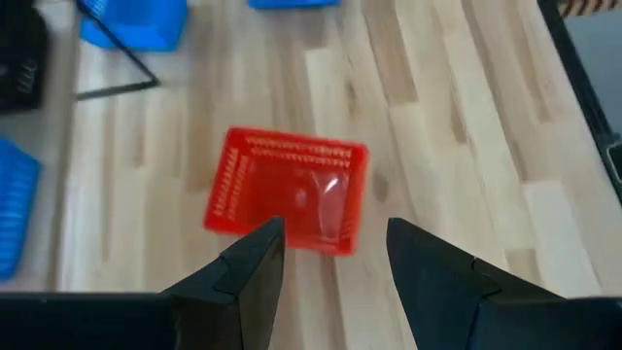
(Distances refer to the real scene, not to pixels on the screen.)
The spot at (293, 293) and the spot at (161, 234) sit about 17.4 centimeters from each other.
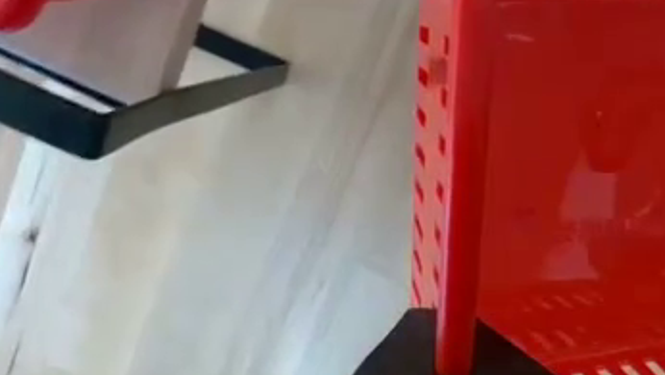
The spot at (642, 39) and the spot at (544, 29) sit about 3.0 centimeters from each other.
